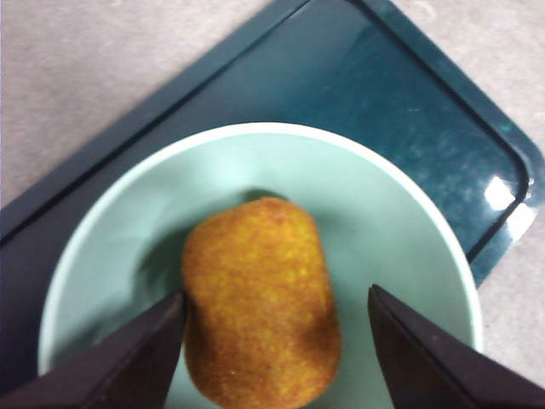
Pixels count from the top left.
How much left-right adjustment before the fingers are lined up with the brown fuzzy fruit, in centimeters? left by 0.7
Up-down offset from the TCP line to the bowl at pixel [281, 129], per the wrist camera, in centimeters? up by 5.0
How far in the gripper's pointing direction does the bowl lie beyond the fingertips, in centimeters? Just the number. 2.0
